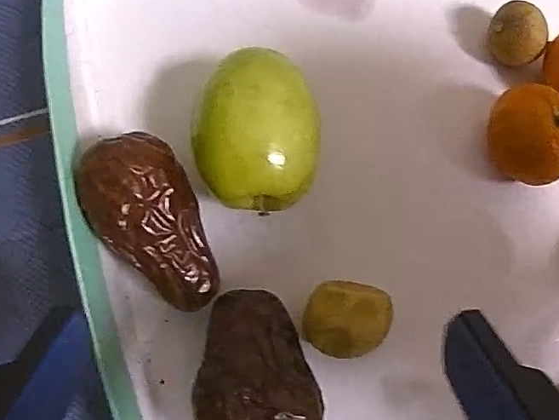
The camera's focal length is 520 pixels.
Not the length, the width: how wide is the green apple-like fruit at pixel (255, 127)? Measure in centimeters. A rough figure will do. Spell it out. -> four centimetres
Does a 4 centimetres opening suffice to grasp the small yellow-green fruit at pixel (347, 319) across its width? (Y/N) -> Y
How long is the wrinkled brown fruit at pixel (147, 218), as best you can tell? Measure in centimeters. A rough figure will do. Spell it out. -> five centimetres
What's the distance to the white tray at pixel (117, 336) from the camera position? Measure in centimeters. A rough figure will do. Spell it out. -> fourteen centimetres
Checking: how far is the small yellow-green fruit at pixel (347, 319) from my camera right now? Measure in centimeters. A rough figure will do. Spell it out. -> fourteen centimetres
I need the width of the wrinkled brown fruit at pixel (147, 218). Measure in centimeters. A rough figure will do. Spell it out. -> three centimetres
